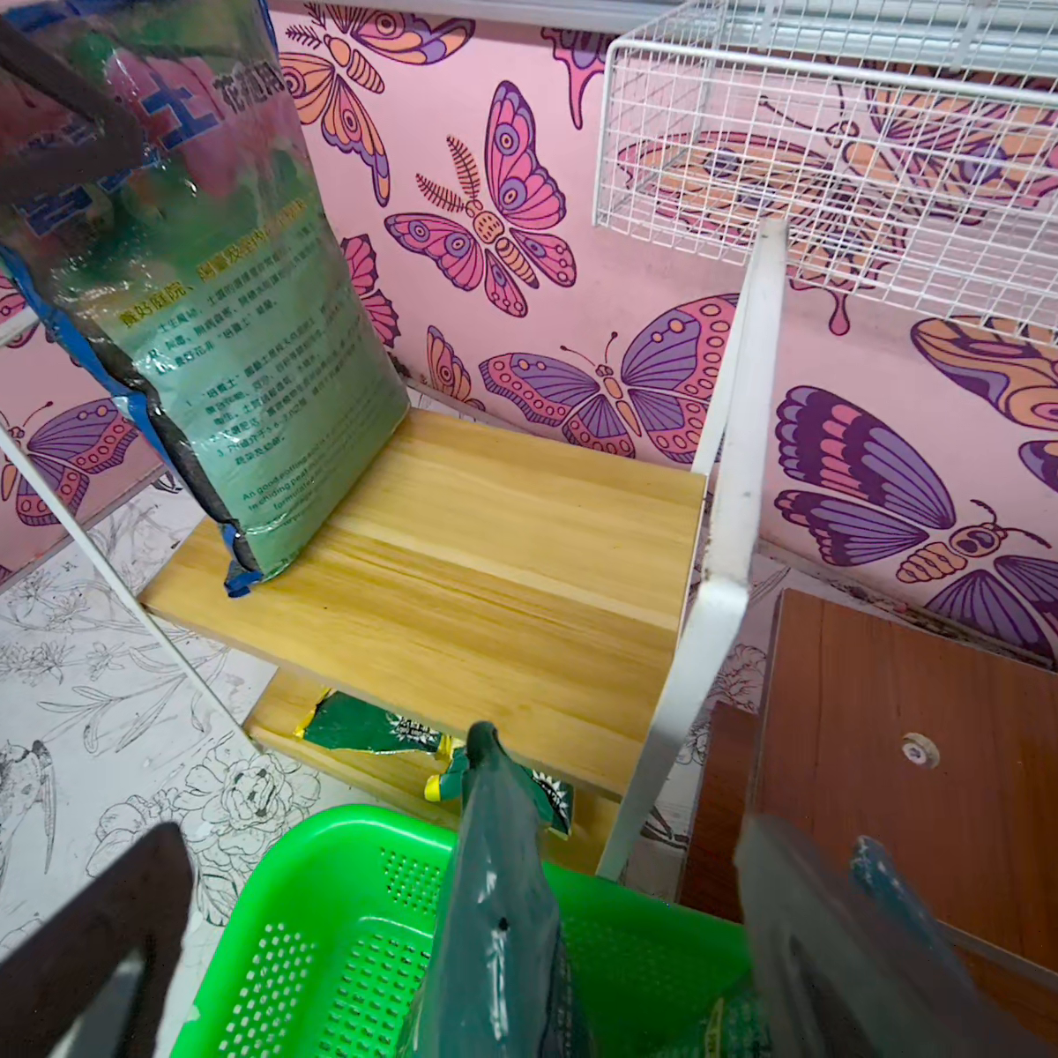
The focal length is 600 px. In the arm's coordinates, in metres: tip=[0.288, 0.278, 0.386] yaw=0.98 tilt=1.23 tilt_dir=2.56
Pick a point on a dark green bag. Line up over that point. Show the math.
Dark green bag: pixel (495, 917)
Where the gripper would land: (483, 958)
Offset right in the picture: about 0.004 m
Offset up in the picture: about 0.007 m
Picture right, in the arm's axes = (cos(yaw), sin(yaw)) = (cos(0.98), sin(0.98)) = (0.557, 0.830)
Picture up, in the arm's axes = (-sin(yaw), cos(yaw)) = (-0.830, 0.557)
Move = offset right * picture right + offset up * picture up = 0.004 * (0.557, 0.830) + 0.007 * (-0.830, 0.557) = (-0.004, 0.007) m
Target = tip + move = (0.288, 0.278) + (-0.004, 0.007) = (0.284, 0.285) m
Length of the move = sqrt((-0.004)^2 + 0.007^2) = 0.008 m
Already lined up (within 0.02 m)? 0.008 < 0.02, so yes
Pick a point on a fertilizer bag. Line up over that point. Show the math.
Fertilizer bag: pixel (231, 368)
Where the gripper would land: (483, 958)
Offset right in the picture: about -0.111 m
Offset up in the picture: about 0.205 m
Picture right, in the arm's axes = (cos(yaw), sin(yaw)) = (cos(0.98), sin(0.98)) = (0.557, 0.830)
Picture up, in the arm's axes = (-sin(yaw), cos(yaw)) = (-0.830, 0.557)
Move = offset right * picture right + offset up * picture up = -0.111 * (0.557, 0.830) + 0.205 * (-0.830, 0.557) = (-0.232, 0.022) m
Target = tip + move = (0.288, 0.278) + (-0.232, 0.022) = (0.056, 0.300) m
Length of the move = sqrt((-0.232)^2 + 0.022^2) = 0.233 m
Already lined up (within 0.02 m)? 0.233 >= 0.02, so no
